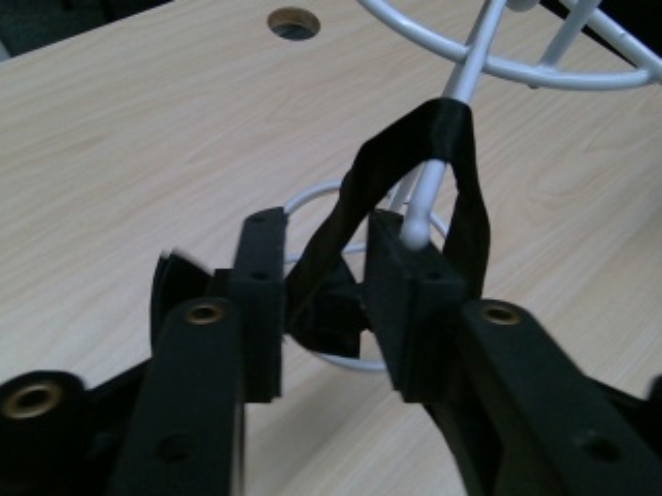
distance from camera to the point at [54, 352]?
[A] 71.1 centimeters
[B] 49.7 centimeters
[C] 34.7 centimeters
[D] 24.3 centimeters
D
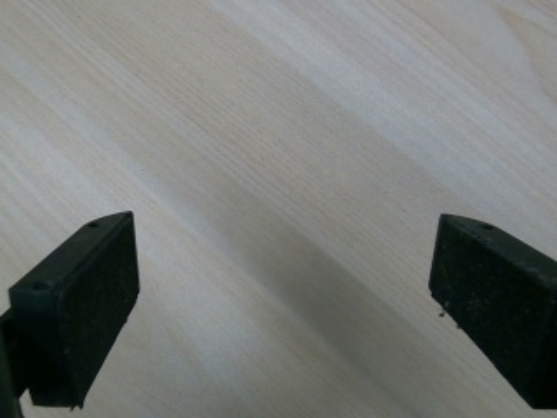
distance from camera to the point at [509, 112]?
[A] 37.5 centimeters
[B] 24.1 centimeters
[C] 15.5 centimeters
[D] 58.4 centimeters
C
